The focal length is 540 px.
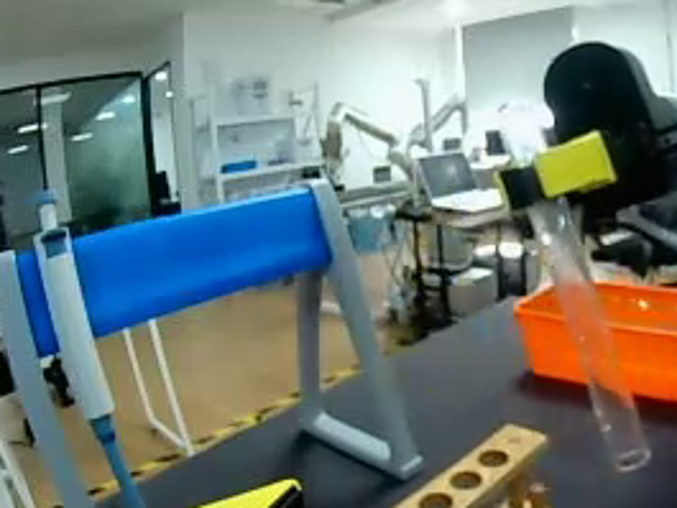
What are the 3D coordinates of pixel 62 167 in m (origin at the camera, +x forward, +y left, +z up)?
(5.257, 3.028, 0.937)

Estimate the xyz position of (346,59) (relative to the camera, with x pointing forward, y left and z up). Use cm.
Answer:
(560.3, 0.6, 206.9)

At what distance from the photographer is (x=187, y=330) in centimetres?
375.7

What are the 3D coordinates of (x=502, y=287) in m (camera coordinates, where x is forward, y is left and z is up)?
(2.869, -0.891, -0.181)

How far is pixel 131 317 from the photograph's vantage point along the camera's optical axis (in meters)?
0.366

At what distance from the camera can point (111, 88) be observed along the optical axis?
5.530 m

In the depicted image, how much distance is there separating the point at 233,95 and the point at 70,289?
4.934 metres

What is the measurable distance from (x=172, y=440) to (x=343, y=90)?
4.319 meters

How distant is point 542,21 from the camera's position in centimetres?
537.3

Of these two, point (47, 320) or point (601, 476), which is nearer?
point (47, 320)

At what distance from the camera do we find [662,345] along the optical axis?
0.483 m

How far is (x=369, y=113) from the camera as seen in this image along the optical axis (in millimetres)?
5818

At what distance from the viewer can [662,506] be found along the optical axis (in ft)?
1.133

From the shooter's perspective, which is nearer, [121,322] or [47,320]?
[47,320]

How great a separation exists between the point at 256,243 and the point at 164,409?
2.406 metres

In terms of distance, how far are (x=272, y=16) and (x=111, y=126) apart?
211.2 cm

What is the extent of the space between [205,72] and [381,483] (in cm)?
488.3

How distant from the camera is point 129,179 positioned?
5.777m

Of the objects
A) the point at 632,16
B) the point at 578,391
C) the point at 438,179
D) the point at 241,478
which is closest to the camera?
the point at 241,478

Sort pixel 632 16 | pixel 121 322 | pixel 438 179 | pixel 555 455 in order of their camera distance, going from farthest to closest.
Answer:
pixel 632 16 > pixel 438 179 > pixel 555 455 > pixel 121 322

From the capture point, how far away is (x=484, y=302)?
2845mm

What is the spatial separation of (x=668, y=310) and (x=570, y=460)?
28.3 centimetres

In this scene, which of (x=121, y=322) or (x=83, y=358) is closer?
(x=83, y=358)
